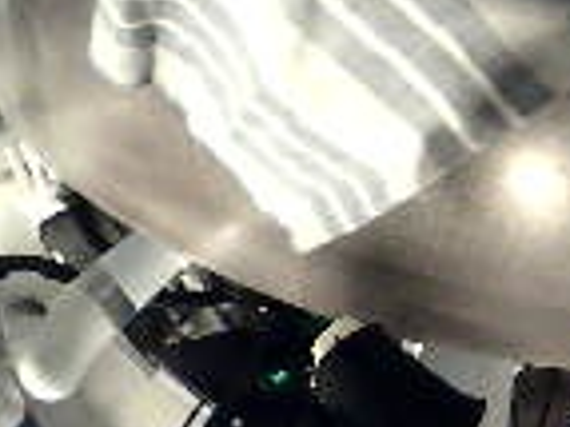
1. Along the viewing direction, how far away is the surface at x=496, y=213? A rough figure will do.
The camera is separated from the surface at x=496, y=213 by 9 centimeters.
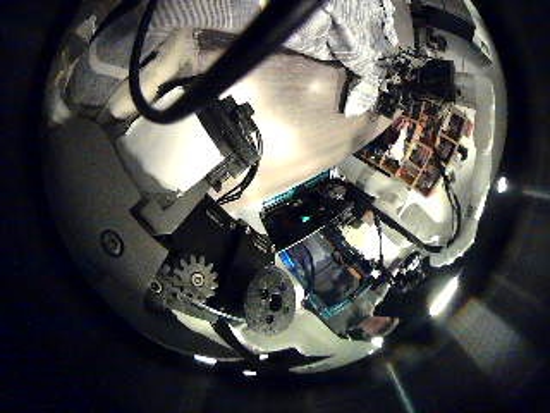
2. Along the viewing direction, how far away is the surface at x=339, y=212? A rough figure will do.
The camera is separated from the surface at x=339, y=212 by 44 centimeters.
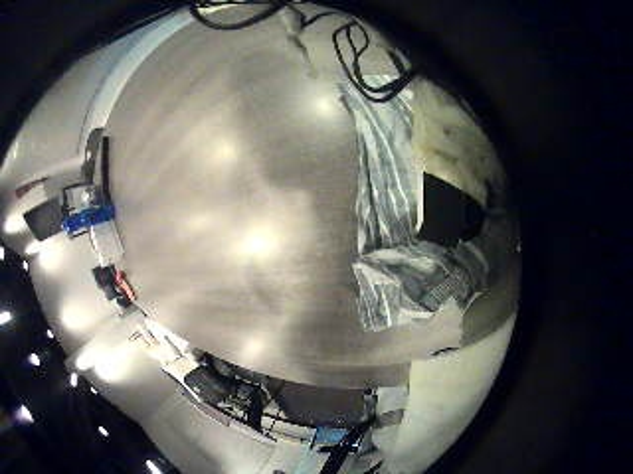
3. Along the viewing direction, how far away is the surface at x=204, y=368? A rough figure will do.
The camera is separated from the surface at x=204, y=368 by 104 centimeters.
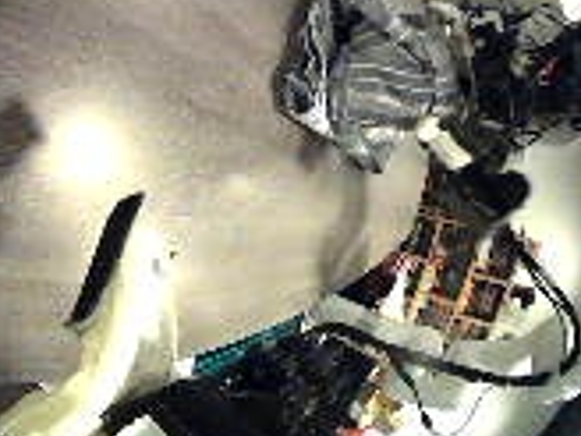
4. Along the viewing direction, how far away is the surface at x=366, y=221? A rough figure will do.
The camera is separated from the surface at x=366, y=221 by 56 centimeters.
